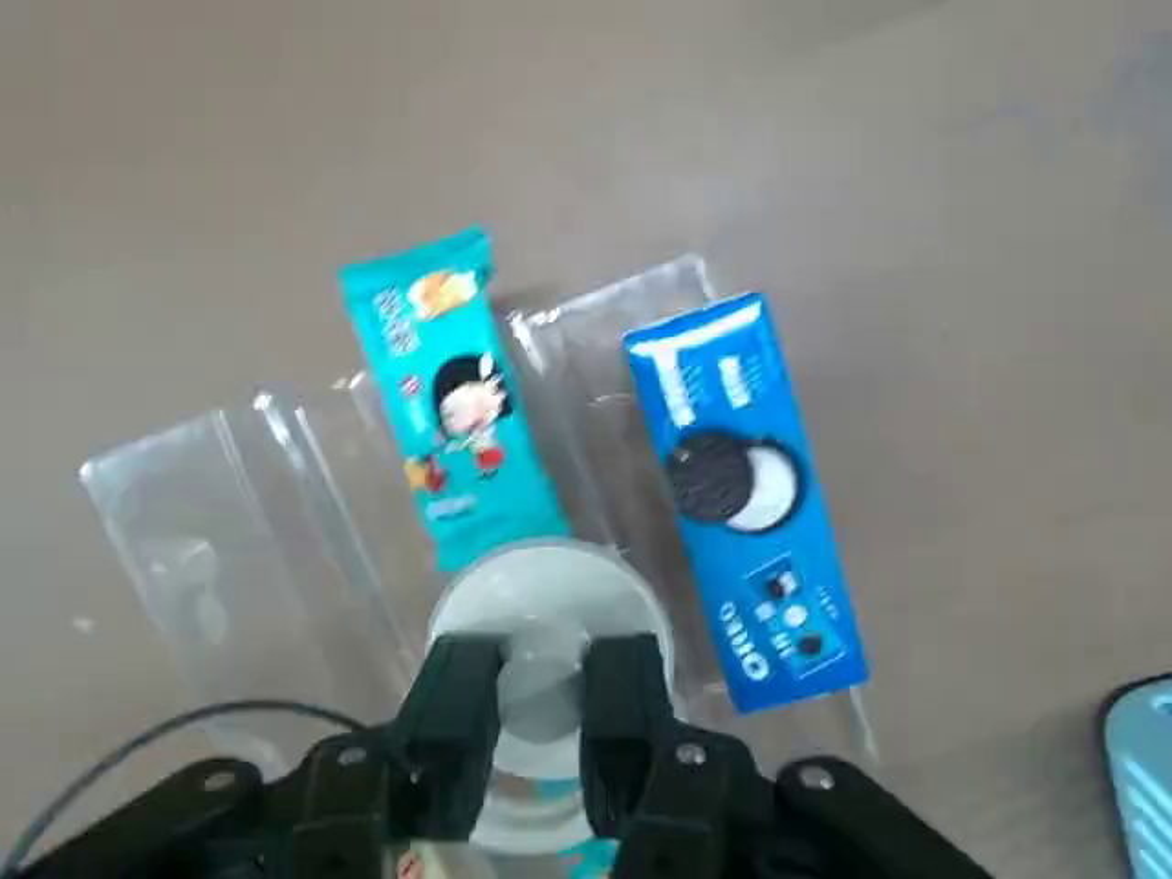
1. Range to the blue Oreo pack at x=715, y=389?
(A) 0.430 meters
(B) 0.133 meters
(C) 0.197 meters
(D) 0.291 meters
D
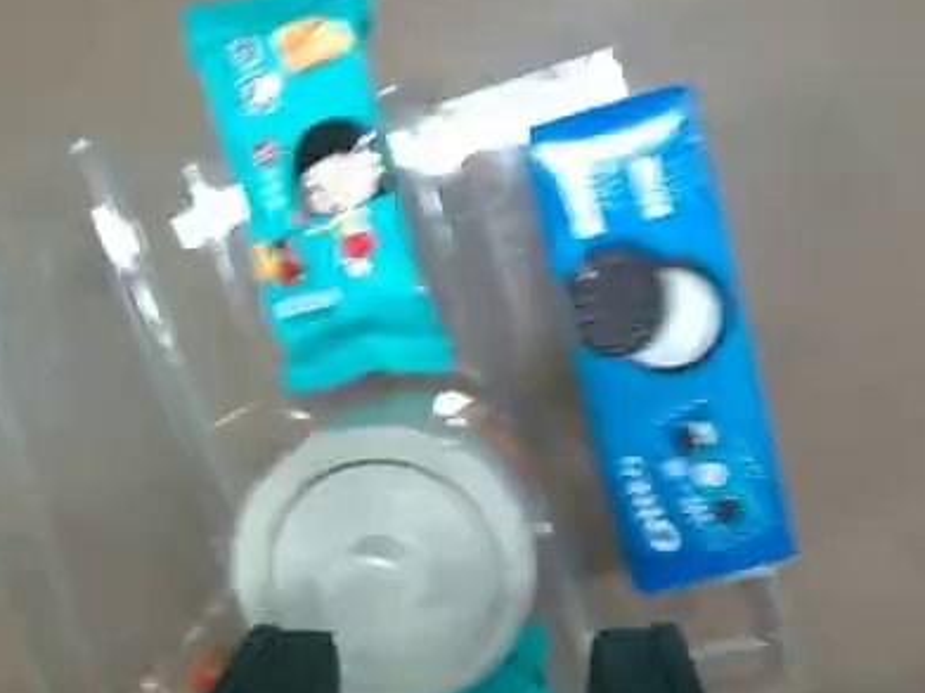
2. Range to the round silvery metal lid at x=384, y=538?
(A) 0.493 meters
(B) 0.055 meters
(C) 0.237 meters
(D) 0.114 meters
C
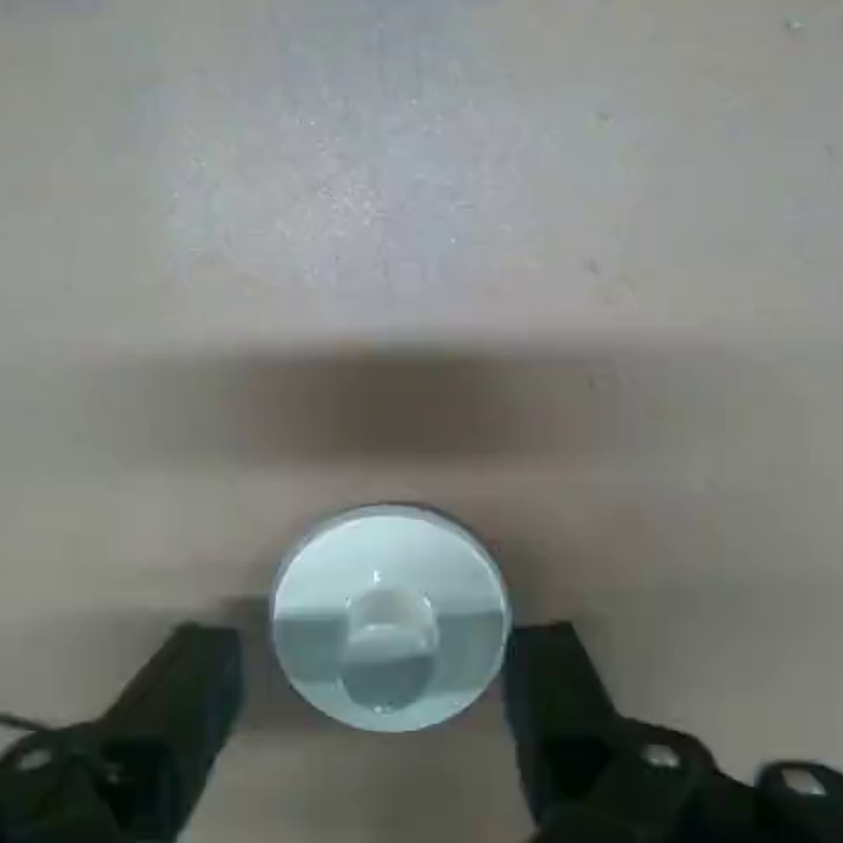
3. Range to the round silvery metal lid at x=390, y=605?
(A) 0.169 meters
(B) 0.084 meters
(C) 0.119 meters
A
